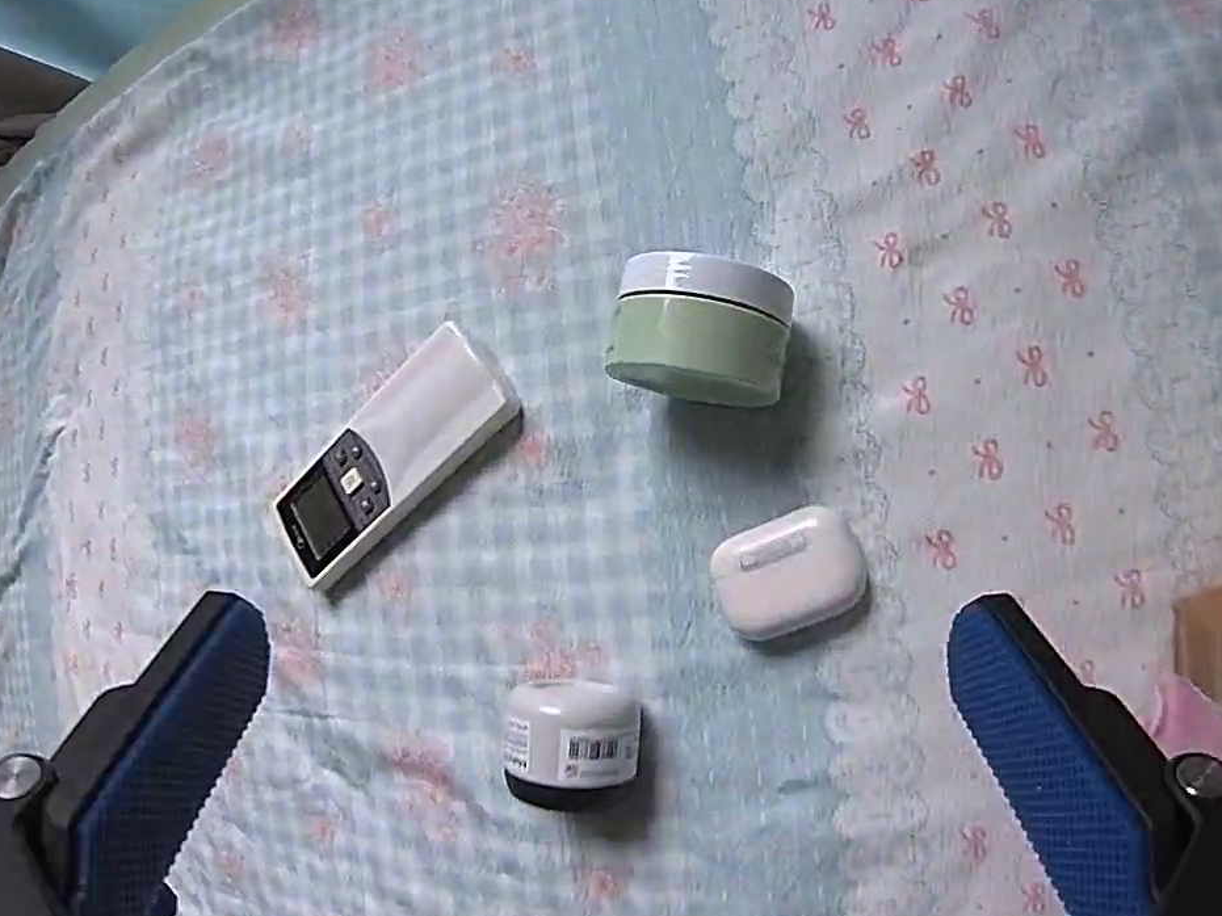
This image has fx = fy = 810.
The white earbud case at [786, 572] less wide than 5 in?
yes
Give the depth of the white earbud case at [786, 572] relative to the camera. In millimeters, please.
296 mm
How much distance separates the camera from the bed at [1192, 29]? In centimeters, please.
26.2 cm
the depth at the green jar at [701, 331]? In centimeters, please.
28.1 cm
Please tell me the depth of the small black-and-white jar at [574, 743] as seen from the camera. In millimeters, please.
287 mm
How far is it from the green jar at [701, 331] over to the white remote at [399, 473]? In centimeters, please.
17.7 cm
